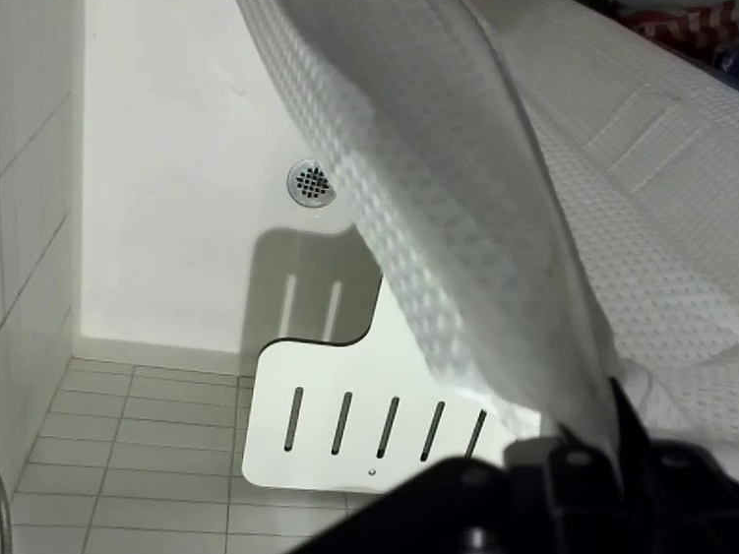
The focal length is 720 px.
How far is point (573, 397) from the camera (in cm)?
15.0
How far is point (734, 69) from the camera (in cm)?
150.1
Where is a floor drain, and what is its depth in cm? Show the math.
Pixel: (312, 192)
Edges: (296, 165), (320, 206)
Apparent size = √((320 - 296)² + (206 - 165)²) = 48 px
Physical size ≈ 10.4 cm
Depth = focal length × physical size / apparent size = 720 × 10.4 / 48 = 156.0 cm
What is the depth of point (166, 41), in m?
1.38
